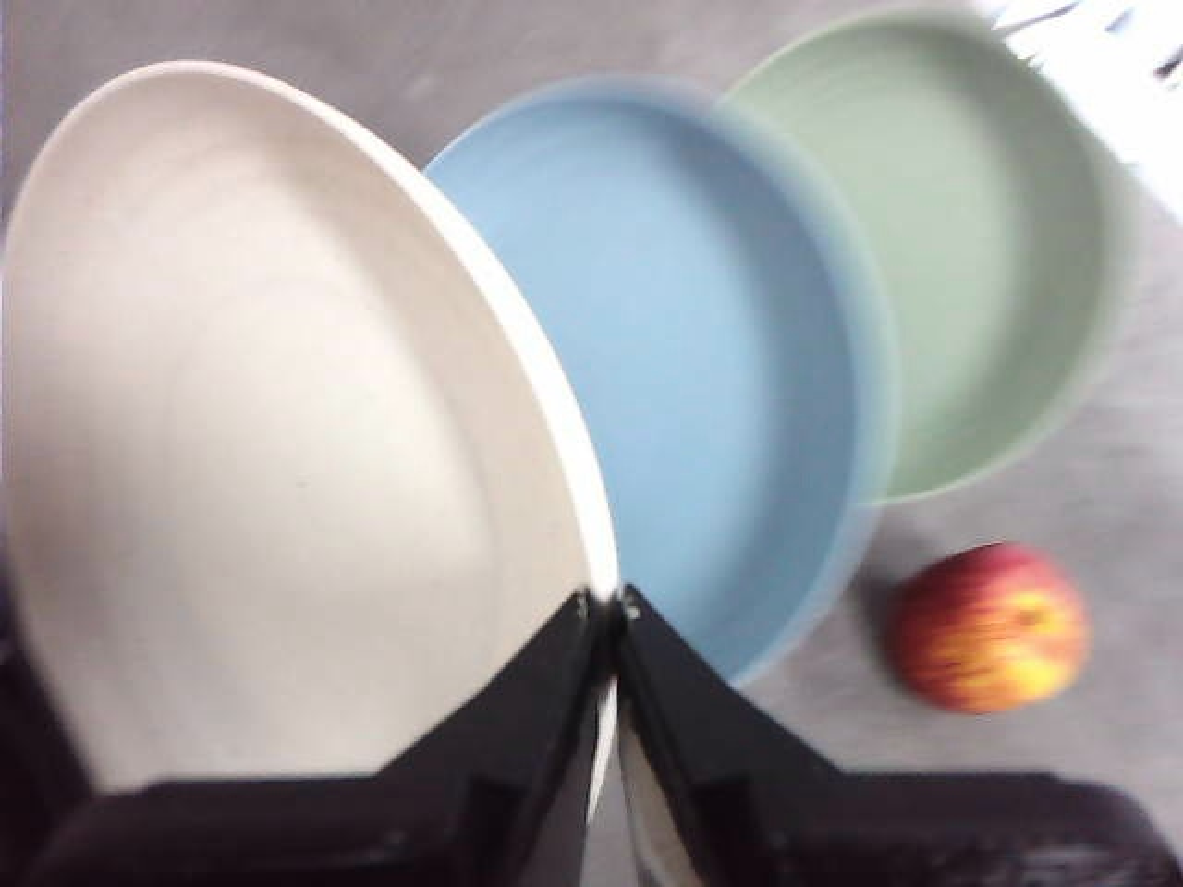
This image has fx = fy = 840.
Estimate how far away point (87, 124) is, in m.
0.16
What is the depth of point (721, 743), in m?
0.08
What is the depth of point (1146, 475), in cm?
52.6
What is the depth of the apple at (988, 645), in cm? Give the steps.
Physical size ≈ 6.9 cm
Opposite edges: (963, 552), (1006, 709)
Size in pixels = sqrt((1006 - 963)^2 + (709 - 552)^2) = 163 px
Depth = focal length * physical size / size in pixels = 840 * 6.9 / 163 = 35.6 cm
